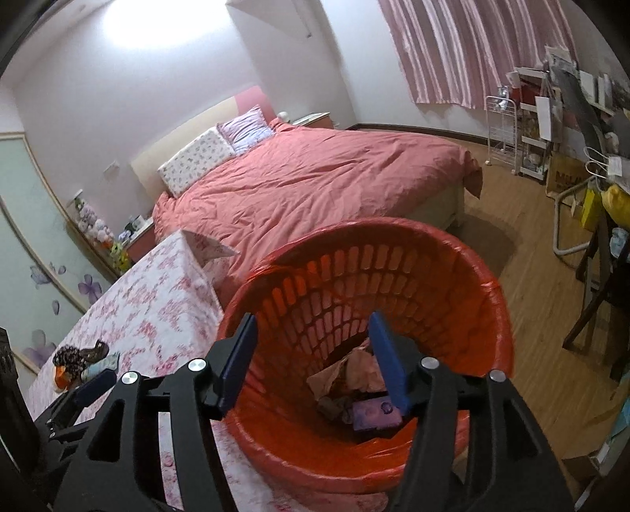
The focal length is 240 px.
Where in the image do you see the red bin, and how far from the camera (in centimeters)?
(496, 315), 14.2 centimeters

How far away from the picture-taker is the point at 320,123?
217.8 centimetres

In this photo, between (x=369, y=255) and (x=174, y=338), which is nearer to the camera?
(x=174, y=338)

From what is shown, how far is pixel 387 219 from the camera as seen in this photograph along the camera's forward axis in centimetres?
26.2

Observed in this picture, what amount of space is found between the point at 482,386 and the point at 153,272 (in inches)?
19.11

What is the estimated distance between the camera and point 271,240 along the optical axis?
0.758 metres

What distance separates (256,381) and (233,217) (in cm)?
90.3

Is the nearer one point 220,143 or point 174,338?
point 174,338

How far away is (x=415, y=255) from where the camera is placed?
25.9cm

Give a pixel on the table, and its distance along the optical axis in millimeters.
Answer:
(158,315), 282 millimeters

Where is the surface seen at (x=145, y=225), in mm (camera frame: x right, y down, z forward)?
(-1507, -281, 1777)

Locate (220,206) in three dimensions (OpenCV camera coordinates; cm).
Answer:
(-50.4, -26.7, 121.0)

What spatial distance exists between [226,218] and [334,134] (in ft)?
2.955

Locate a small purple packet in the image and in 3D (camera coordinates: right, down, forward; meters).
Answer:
(374, 414), at (0.086, 0.228, 0.291)

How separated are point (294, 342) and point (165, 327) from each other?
17.8cm

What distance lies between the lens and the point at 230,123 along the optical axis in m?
1.928

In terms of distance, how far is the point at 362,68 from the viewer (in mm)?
2110

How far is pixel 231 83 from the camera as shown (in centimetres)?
185.1

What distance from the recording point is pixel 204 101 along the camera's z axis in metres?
1.801

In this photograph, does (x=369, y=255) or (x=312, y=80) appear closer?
(x=369, y=255)
